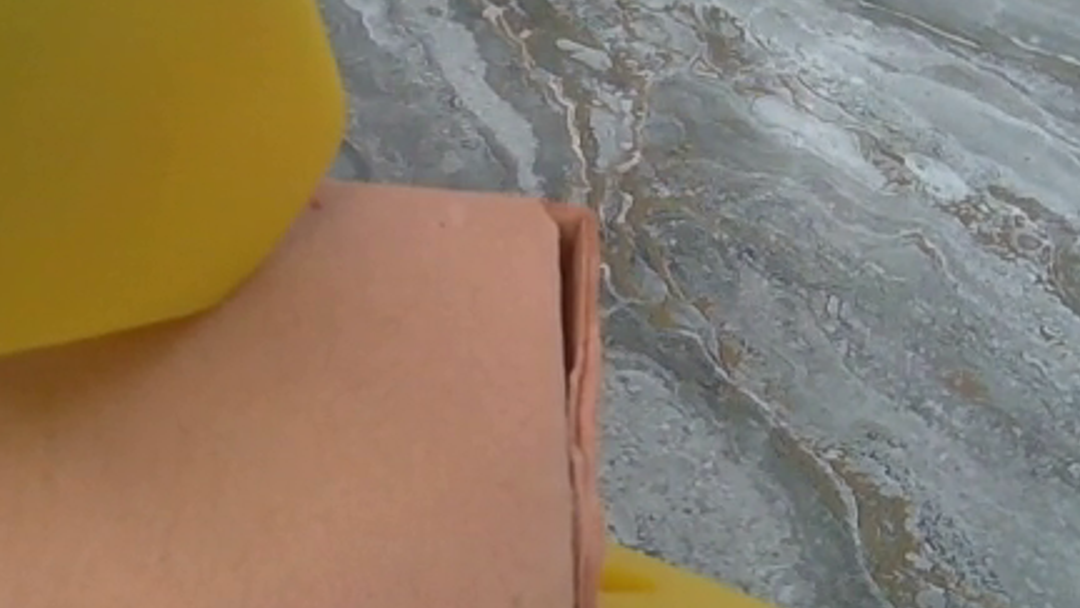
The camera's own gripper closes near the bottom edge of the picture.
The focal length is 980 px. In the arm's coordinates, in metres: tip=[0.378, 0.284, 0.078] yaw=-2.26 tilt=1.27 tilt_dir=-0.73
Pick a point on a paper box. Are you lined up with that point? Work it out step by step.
Paper box: pixel (286, 524)
Going straight down, the gripper lands at: (509, 588)
Error right in the image ≈ -0.017 m
Error up in the image ≈ -0.015 m (measured in the arm's xy plane; from this camera angle, the point appears above the landing spot)
Image right, in the arm's axes = (cos(yaw), sin(yaw)) = (cos(-2.26), sin(-2.26)) = (-0.636, -0.772)
Image up, in the arm's axes = (-sin(yaw), cos(yaw)) = (0.772, -0.636)
Move = error right × image right + error up × image up = -0.017 × (-0.636, -0.772) + (-0.015) × (0.772, -0.636) = (-0.001, 0.023) m
New position = tip + move = (0.378, 0.284) + (-0.001, 0.023) = (0.377, 0.307) m
Distance to move = √((-0.001)² + 0.023²) = 0.023 m
Lined up (within 0.02 m)? 0.023 ≥ 0.02, so no
